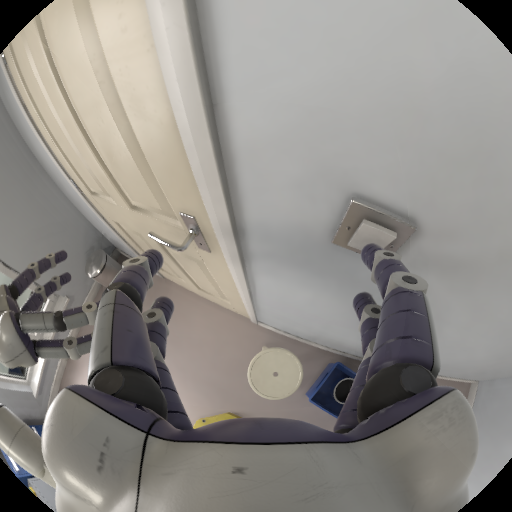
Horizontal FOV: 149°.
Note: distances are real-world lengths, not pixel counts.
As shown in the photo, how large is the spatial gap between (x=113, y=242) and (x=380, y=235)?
72.13 inches

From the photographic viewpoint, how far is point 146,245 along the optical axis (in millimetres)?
847

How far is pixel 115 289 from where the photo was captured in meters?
0.10

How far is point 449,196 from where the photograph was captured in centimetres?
11.9

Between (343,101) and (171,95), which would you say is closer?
(343,101)

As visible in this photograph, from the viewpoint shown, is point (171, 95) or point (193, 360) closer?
point (171, 95)

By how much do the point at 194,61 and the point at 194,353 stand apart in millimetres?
1451

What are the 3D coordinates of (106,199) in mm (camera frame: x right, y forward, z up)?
(-553, 558, 209)

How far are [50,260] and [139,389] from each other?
17.92 inches

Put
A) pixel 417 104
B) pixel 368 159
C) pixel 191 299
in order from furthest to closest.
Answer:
pixel 191 299, pixel 368 159, pixel 417 104

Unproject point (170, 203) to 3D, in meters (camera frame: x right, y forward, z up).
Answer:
(-0.181, 0.380, 0.111)

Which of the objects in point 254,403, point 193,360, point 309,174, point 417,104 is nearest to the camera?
point 417,104

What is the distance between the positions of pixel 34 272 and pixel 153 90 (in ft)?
1.28

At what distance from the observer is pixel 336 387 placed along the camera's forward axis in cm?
95.7

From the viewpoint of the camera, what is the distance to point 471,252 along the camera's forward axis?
0.14m

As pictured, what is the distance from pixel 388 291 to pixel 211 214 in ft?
0.94

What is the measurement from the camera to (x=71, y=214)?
3.306 ft

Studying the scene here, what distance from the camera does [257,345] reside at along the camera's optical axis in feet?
4.05

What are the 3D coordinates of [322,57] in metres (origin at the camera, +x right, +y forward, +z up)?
(0.049, 0.085, 0.145)

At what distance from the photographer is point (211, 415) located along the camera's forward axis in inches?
39.26

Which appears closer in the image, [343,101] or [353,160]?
[343,101]

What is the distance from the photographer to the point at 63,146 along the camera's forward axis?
0.34m

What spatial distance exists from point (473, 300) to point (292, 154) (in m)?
0.40
